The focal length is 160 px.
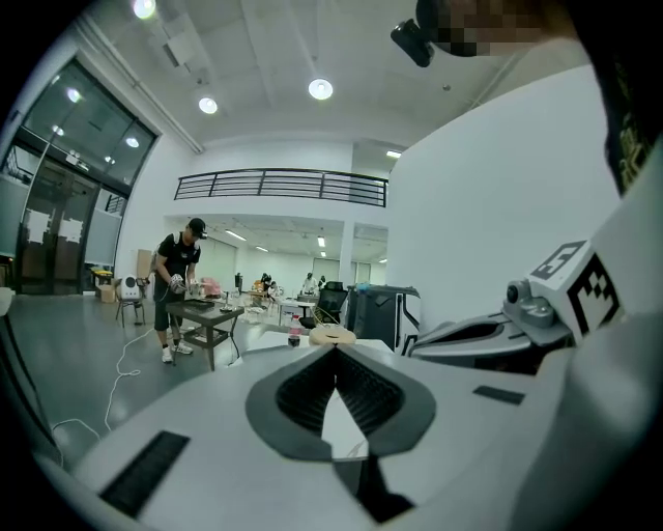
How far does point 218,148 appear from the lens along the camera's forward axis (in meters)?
3.646

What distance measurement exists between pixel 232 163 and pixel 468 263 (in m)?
5.592

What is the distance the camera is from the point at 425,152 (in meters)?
1.764

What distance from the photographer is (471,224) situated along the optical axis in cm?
106.9

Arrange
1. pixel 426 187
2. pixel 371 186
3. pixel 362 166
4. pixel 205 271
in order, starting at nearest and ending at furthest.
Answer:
pixel 426 187
pixel 371 186
pixel 362 166
pixel 205 271

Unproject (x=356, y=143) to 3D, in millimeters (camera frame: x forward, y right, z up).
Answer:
(3583, 664, 3407)

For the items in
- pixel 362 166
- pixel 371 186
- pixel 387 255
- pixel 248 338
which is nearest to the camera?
pixel 248 338

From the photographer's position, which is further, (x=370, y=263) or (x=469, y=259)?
(x=370, y=263)

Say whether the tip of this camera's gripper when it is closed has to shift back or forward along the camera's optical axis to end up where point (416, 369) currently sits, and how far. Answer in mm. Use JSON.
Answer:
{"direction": "back", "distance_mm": 47}

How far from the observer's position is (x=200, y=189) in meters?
3.468

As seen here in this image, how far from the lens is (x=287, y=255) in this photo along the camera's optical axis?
619.8 cm

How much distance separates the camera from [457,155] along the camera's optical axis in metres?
1.162

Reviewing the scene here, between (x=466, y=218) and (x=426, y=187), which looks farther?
(x=426, y=187)

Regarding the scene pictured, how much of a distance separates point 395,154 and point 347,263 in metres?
3.734

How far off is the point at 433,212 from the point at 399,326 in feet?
4.570

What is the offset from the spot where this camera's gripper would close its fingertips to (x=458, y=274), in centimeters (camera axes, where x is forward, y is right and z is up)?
(109.9, 114.2, 0.1)

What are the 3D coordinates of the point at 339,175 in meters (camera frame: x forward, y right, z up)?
(3.440, 0.163, 2.231)

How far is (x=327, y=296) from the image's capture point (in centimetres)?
262.7

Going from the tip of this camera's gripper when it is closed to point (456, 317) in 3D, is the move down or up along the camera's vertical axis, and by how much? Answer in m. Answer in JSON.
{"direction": "down", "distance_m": 0.386}

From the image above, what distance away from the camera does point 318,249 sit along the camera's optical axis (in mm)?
6015

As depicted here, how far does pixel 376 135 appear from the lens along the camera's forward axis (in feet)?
10.452

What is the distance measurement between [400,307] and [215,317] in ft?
5.676

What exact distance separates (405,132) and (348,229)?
2873mm

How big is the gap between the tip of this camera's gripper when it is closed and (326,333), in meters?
0.677

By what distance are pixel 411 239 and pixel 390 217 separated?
3.972 ft

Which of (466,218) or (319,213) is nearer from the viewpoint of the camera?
(466,218)

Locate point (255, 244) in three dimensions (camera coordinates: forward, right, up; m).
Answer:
(6.013, -3.162, 1.000)
